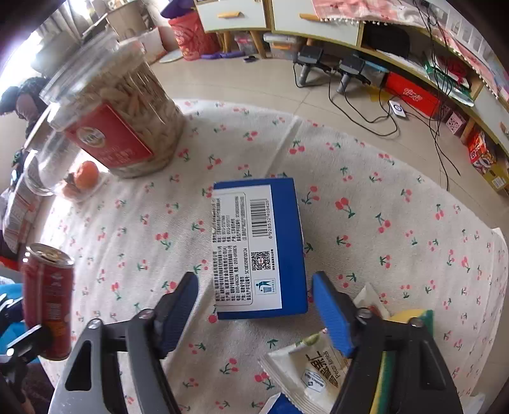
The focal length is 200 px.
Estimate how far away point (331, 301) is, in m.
0.083
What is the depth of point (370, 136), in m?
0.524
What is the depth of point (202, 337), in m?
0.126
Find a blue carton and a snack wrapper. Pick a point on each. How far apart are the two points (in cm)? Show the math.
Blue carton: pixel (264, 245), depth: about 11.7 cm
Snack wrapper: pixel (312, 373), depth: about 9.8 cm
Gap across the image: about 9.0 cm
Depth gap = 11.7 - 9.8 = 1.9 cm
Distance = sqrt(gap across the image^2 + depth gap^2) = sqrt(9.0^2 + 1.9^2) = 9.2 cm
